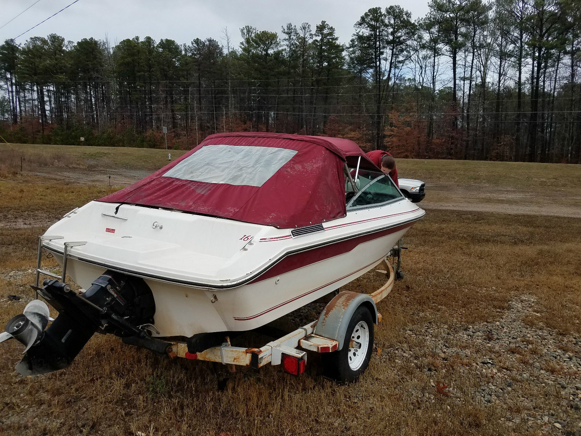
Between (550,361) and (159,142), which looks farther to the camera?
(159,142)

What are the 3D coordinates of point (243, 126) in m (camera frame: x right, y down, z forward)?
(-5.44, -10.52, 46.03)

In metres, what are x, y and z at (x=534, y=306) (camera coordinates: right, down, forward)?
(3.07, 1.11, 5.05)

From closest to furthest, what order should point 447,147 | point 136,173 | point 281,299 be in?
point 281,299 → point 136,173 → point 447,147

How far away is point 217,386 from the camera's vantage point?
10.1ft

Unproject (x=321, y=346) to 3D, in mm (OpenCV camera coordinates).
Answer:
(219, 904, 2826)

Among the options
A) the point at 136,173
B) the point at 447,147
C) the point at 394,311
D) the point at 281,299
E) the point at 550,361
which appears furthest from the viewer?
the point at 447,147

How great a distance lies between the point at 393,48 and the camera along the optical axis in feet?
136

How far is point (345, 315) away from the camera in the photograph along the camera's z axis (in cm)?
308

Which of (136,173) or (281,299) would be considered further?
(136,173)

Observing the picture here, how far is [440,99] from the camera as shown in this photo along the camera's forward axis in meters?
43.9

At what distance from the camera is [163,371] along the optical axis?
10.6 feet

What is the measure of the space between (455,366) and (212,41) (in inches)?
1951

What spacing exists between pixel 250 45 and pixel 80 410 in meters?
44.7

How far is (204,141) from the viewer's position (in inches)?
170

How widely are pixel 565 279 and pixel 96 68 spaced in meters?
56.3

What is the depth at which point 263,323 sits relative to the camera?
271 cm

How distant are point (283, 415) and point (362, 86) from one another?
44.2 metres

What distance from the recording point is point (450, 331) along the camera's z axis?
434cm

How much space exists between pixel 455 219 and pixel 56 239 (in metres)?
10.2

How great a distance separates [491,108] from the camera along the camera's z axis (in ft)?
135

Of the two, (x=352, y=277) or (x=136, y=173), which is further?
(x=136, y=173)

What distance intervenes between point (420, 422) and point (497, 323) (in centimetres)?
233
